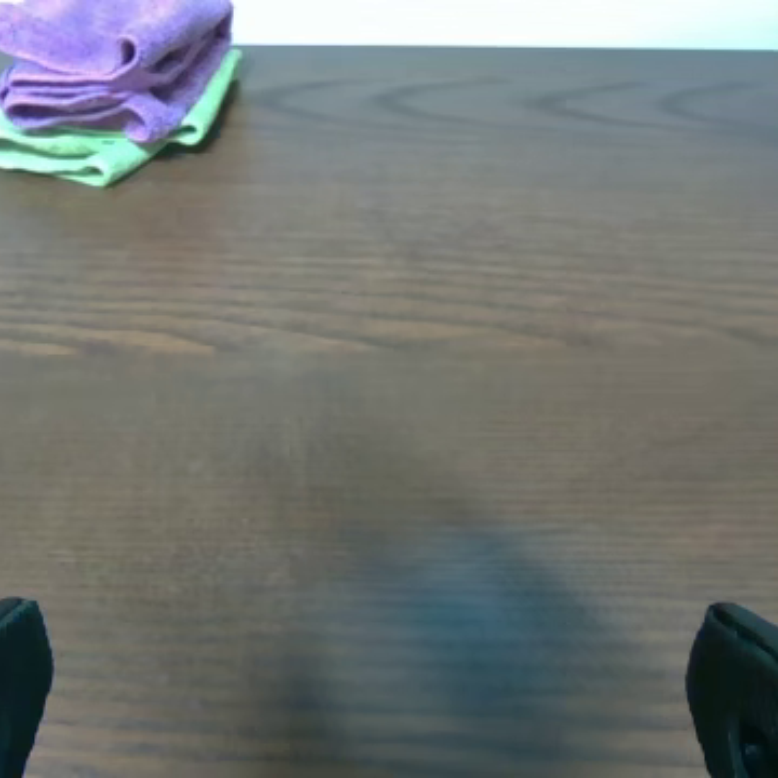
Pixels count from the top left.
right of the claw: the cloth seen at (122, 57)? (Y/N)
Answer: N
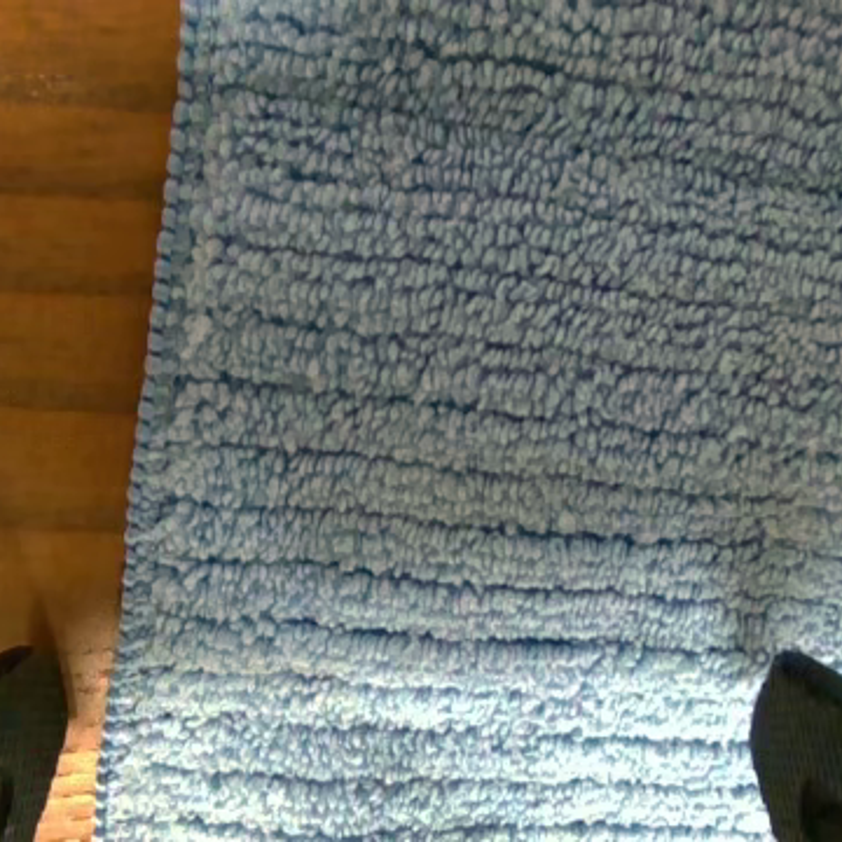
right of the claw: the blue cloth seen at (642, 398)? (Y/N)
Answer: Y
